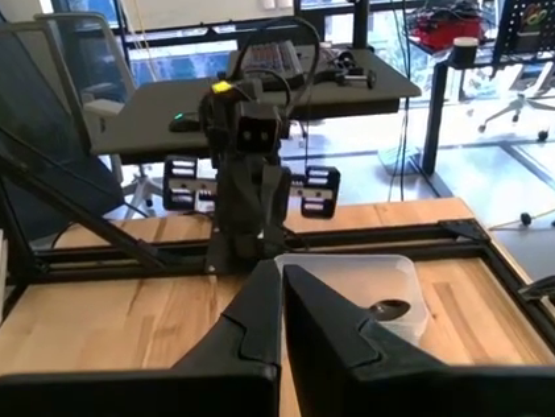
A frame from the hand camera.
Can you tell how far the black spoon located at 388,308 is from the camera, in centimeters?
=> Approximately 57.5 cm.
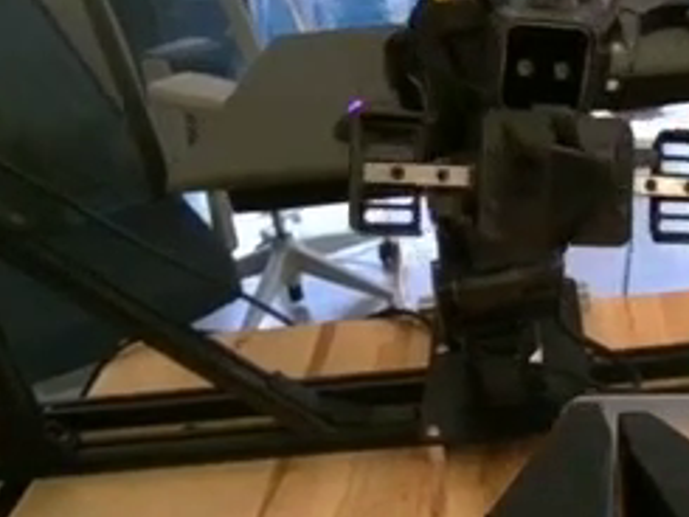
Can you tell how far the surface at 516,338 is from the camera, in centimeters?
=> Approximately 63.9 cm.
